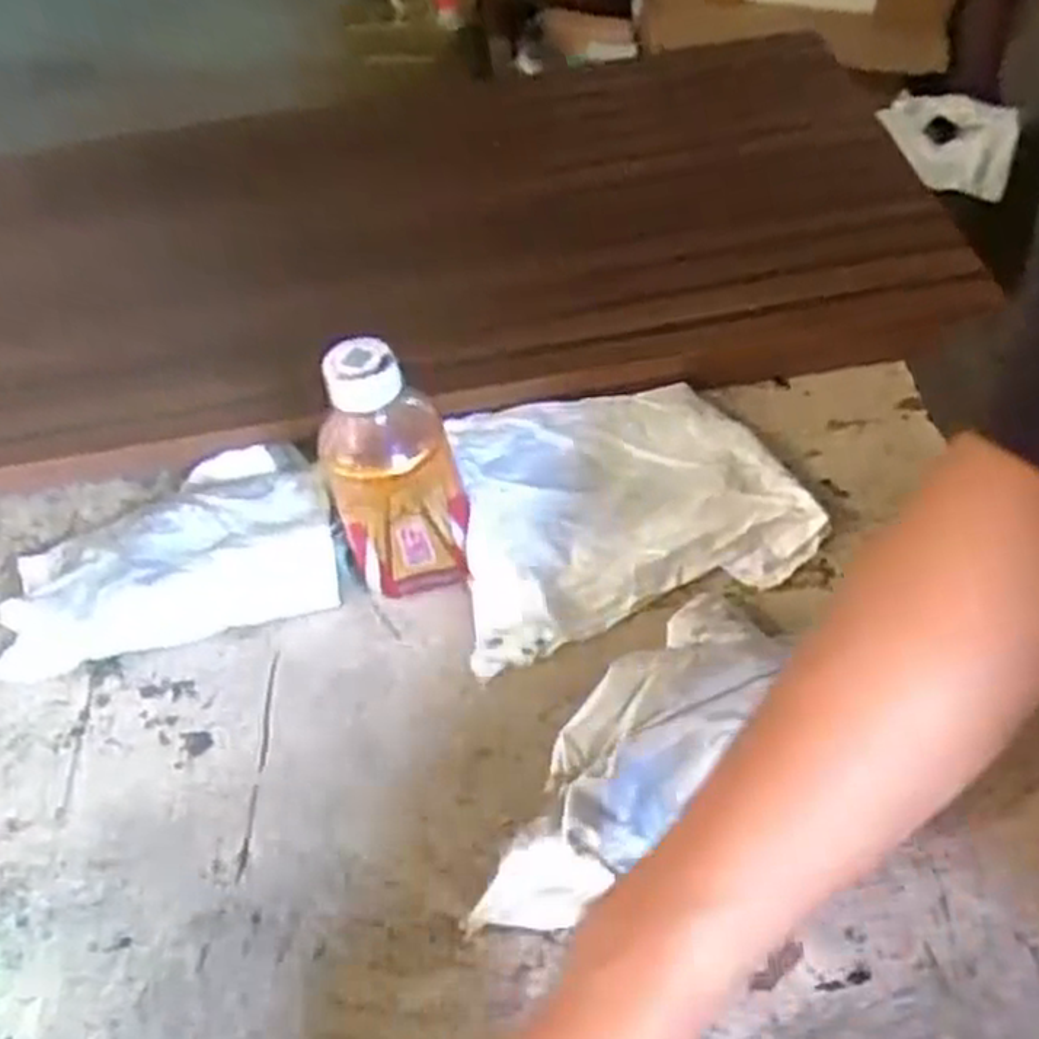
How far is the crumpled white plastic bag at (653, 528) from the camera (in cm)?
53.9
